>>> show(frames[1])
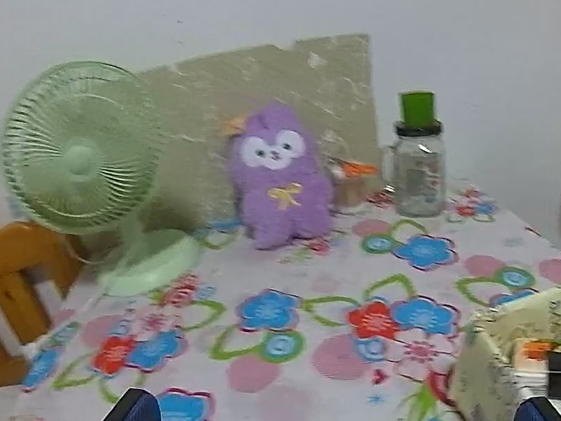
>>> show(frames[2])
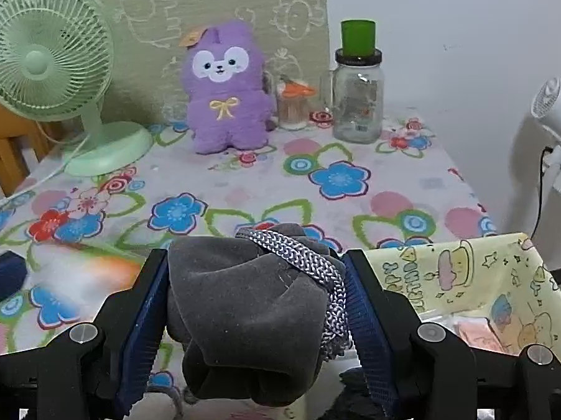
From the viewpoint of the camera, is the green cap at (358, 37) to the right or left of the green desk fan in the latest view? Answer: right
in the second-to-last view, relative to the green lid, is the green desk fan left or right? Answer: left
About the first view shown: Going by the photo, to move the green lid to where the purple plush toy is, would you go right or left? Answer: left
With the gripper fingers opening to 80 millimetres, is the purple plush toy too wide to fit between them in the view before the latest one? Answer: Yes
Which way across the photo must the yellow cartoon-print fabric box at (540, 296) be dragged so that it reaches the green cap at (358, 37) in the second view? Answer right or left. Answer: left
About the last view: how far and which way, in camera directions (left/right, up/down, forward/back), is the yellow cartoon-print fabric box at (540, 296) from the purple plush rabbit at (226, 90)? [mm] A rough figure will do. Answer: right by 247 / down by 206 / back by 378
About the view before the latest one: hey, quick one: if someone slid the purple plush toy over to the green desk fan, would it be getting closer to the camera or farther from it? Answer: closer
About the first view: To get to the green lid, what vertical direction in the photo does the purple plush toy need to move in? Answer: up
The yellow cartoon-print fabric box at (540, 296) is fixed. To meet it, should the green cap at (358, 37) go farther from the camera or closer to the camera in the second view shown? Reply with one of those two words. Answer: closer
